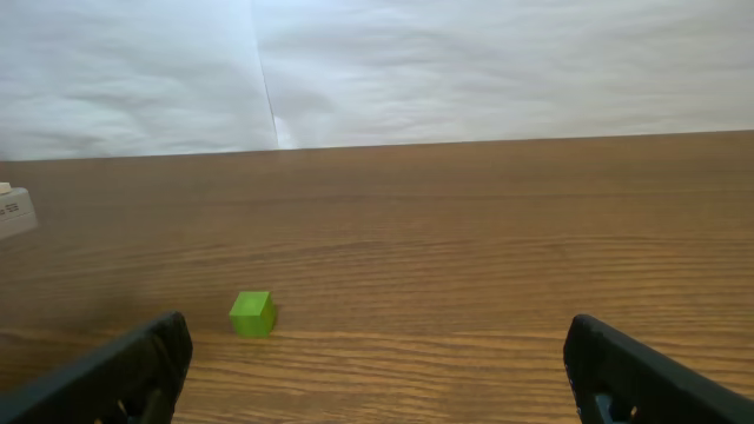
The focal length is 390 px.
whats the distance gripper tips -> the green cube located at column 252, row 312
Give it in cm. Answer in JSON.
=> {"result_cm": 23.8}
